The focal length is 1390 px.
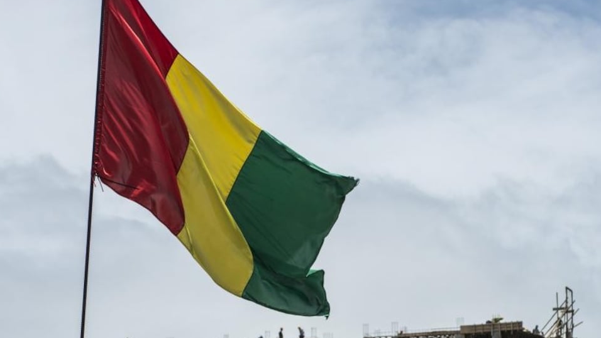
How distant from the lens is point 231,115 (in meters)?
21.4

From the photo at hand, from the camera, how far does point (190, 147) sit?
67.8ft

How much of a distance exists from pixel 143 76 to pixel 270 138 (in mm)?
2580

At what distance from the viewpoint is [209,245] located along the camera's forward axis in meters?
20.3

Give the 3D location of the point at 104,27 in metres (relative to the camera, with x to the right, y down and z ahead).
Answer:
(-2.69, -1.94, 18.98)

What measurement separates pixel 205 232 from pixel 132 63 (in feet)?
8.89

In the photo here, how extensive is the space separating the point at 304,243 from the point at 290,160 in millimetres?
1327

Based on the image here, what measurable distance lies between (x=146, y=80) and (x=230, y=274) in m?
3.09

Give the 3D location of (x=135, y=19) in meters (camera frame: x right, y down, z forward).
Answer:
(-2.38, -2.15, 19.94)

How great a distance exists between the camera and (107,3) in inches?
753

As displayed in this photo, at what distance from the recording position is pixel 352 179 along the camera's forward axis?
21603 mm

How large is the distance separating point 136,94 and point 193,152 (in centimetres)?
141

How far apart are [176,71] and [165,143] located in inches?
50.7

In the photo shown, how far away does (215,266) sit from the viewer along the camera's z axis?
20153 millimetres

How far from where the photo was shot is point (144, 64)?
1989 centimetres

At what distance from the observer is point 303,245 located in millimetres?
21169

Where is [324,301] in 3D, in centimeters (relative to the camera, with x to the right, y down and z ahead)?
(38, 206, 2153)

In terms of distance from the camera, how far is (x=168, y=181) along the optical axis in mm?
19980
